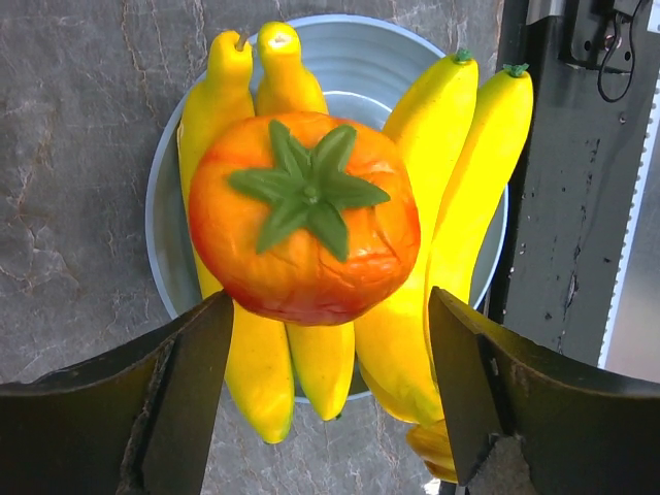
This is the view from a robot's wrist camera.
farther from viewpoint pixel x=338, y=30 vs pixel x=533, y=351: Pixel x=338, y=30.
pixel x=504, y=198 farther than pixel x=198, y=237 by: 12 centimetres.
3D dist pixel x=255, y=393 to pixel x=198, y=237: 9 centimetres.
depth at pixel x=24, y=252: 18 centimetres.
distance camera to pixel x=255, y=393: 18 centimetres.
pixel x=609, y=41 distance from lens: 27 centimetres.
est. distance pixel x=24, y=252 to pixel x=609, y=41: 37 centimetres.
